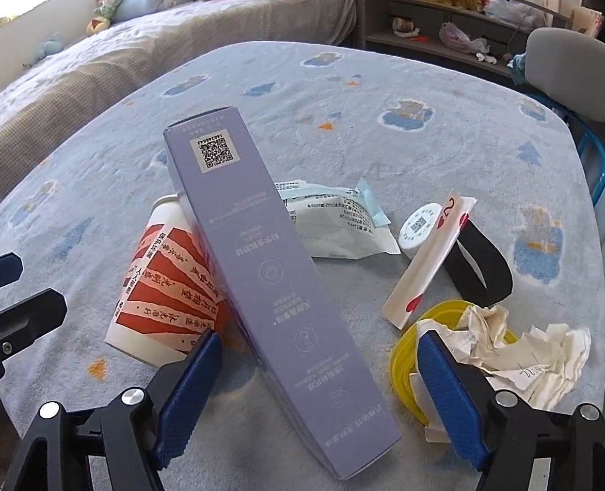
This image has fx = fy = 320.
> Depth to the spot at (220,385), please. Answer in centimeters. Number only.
15.7
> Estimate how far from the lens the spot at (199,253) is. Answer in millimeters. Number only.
142
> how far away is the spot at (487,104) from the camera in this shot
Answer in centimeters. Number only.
35.0
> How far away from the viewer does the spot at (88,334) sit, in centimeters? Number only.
17.9
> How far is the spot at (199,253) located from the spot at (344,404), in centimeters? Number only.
9.1
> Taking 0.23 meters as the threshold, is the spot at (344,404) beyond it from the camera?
No.
